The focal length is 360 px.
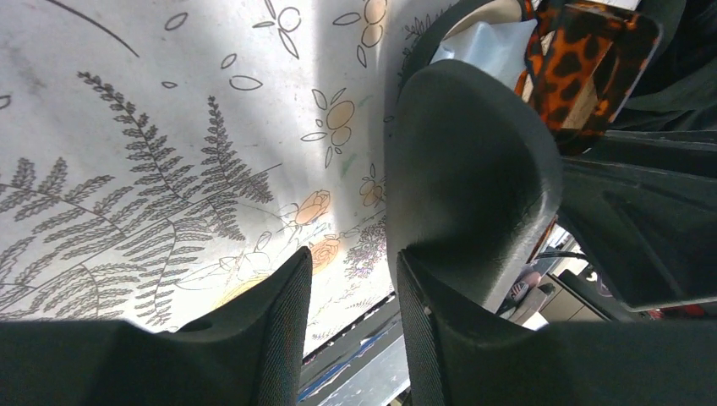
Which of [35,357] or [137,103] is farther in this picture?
[137,103]

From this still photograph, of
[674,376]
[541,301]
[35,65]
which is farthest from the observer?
[541,301]

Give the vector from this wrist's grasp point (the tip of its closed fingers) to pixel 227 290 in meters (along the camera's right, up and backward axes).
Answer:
(-0.055, -0.017, -0.005)

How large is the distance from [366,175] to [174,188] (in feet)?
0.282

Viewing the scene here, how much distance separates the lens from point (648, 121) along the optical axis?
1.169 feet

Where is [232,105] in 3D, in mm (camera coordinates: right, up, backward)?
(-36, 29, -103)

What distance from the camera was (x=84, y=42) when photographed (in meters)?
0.072

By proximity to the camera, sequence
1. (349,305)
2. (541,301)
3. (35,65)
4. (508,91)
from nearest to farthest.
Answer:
(35,65) → (508,91) → (349,305) → (541,301)

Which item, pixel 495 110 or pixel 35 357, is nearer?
pixel 35 357

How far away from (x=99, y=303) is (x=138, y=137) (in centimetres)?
6.0

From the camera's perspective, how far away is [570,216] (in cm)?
16.6

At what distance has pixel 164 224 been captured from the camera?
0.112 meters

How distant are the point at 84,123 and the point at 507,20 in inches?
5.88

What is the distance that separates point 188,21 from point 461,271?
10.3cm

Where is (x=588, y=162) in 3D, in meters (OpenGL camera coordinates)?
(0.094, 0.018, -0.149)

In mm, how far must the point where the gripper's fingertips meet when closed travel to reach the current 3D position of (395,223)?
24

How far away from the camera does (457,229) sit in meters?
0.112

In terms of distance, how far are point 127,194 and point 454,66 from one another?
97 millimetres

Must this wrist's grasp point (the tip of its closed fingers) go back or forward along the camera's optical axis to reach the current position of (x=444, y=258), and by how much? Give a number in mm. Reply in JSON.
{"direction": "back", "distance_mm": 25}

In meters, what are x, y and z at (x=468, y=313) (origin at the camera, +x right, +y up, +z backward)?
(0.024, -0.024, -0.081)

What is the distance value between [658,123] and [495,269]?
0.380 meters

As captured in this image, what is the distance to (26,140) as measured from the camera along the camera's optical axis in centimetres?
7.6

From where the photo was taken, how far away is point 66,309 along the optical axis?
0.108 meters

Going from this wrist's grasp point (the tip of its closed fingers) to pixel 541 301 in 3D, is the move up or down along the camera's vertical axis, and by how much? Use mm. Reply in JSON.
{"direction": "down", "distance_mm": 213}

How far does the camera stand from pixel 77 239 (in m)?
0.097

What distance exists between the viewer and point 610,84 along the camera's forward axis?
0.137m

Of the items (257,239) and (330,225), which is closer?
(257,239)
